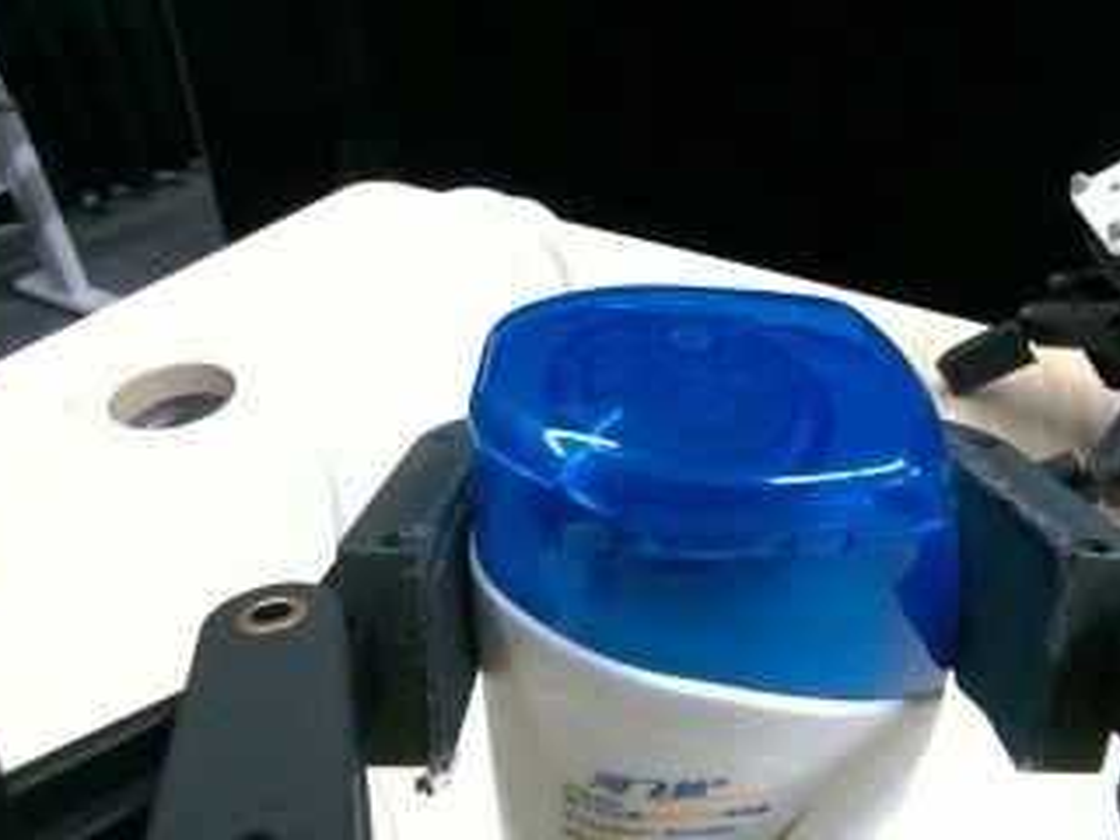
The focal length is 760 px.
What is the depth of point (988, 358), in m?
0.36
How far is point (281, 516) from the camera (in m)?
0.28
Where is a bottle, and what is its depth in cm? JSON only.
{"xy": [715, 516], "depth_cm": 6.9}
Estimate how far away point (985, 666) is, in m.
0.08
